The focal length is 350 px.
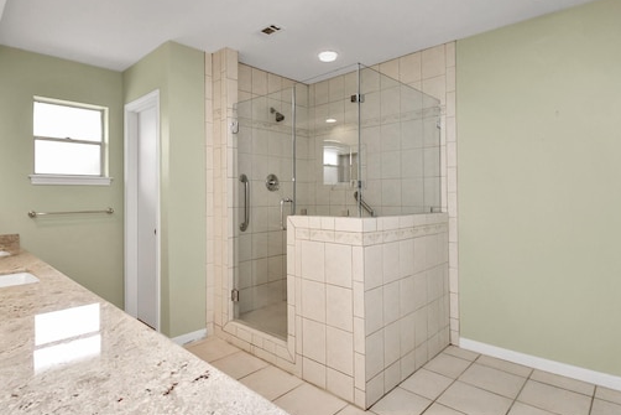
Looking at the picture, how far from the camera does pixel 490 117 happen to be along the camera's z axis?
257 centimetres

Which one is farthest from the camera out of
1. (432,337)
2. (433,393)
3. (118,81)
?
(118,81)

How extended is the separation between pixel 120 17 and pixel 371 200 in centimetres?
206

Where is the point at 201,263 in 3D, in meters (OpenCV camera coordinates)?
(-0.91, 0.45, 2.86)

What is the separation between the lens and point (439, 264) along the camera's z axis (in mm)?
2694

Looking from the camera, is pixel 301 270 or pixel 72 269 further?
pixel 72 269

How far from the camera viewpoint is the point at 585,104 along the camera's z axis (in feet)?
7.30

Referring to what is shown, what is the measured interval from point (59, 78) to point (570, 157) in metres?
3.92

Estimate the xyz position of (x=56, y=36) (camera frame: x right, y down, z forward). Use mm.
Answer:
(-1889, -1269, 2449)

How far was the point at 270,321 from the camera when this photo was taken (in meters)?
2.77

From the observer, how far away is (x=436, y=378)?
2.33 meters

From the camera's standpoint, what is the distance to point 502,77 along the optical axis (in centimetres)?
250

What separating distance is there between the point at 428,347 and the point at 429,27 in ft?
7.47

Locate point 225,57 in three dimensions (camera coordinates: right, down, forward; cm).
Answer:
(-70, -123, 277)

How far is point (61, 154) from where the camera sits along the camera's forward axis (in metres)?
2.94

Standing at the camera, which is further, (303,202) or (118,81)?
(118,81)

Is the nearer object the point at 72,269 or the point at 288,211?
the point at 288,211

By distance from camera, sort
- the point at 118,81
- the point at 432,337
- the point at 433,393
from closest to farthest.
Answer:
the point at 433,393, the point at 432,337, the point at 118,81

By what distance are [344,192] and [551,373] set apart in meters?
1.81

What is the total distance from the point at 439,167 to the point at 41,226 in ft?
10.7

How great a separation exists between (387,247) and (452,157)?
1.07 m

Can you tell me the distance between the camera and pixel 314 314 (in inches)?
87.0

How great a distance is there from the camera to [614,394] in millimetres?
2168
